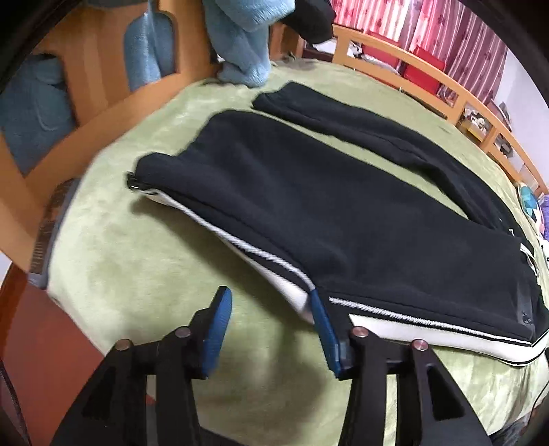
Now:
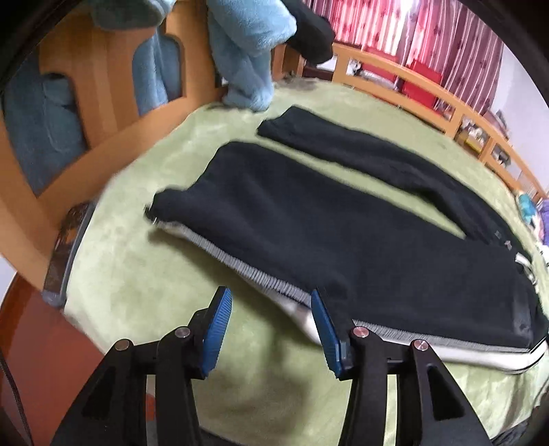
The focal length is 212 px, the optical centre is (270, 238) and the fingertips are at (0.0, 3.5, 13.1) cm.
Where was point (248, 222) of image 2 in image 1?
[239, 189]
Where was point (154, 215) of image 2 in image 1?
[135, 182]
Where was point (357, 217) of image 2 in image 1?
[357, 189]
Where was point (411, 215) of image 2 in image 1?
[414, 190]
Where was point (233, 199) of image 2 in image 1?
[223, 169]
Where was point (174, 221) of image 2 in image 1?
[156, 189]
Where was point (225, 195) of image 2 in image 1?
[215, 165]
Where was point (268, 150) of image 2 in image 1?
[263, 118]
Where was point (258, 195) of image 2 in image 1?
[250, 162]
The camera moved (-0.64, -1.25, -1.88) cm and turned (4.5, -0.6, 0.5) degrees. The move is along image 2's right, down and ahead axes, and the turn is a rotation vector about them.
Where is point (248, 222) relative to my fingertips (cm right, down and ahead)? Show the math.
In image 1: (239, 189)
Lens distortion: small
With the camera's turn undone = (239, 189) rotated by (-4.5, 0.6, -0.5) degrees = (241, 207)
Parallax in y = 207 − 222 = -15 px
Pixels from centre = 207 − 238 = -31 px
Depth = (focal length × move down − pixels from centre × move ahead) ÷ parallax = (212 × (-1.25) − (-31) × (-1.88)) ÷ (-15) = (-265 − 58.28) ÷ (-15) = -323.28 ÷ (-15) = 21.6 cm
Right of the camera = (x − centre x) × depth ÷ focal length = (248 − 270) × 21.6 ÷ 212 = -2.2 cm
Down from the camera = (y − centre y) × depth ÷ focal length = (222 − 238) × 21.6 ÷ 212 = -1.6 cm
From the fingertips = (right, down, depth) − fingertips = (-2.2, -1.6, 21.6) − (0.0, 3.5, 13.1) = (-2.2, -5.1, 8.5) cm
Between the fingers? no
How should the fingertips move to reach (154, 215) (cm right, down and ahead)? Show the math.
In image 1: (135, 182)
Lens distortion: too large to triangulate
Depth ≈ 18.1 cm
Right of the camera ≈ -11.0 cm
Down from the camera ≈ -2.2 cm
From the fingertips = (right, down, depth) − fingertips = (-11.0, -2.2, 18.1) − (0.0, 3.5, 13.1) = (-11.0, -5.7, 5.0) cm
Between the fingers? no
